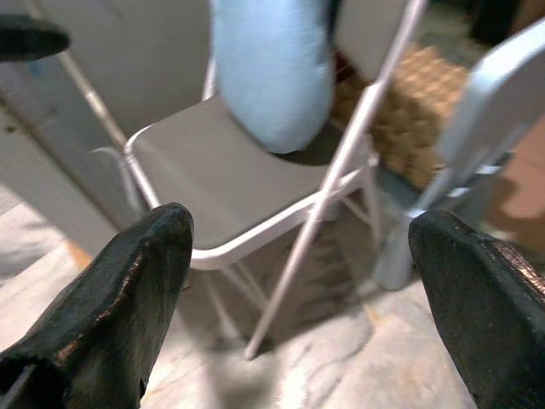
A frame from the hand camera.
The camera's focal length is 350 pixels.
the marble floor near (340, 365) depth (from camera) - 75.5 cm
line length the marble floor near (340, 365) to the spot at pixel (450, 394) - 22.0 cm
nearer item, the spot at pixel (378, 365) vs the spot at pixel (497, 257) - the spot at pixel (497, 257)
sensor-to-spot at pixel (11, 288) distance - 104.0 cm
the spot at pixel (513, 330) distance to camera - 6.1 cm
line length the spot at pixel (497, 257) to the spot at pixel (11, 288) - 131.1 cm
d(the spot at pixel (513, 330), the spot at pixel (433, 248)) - 3.0 cm
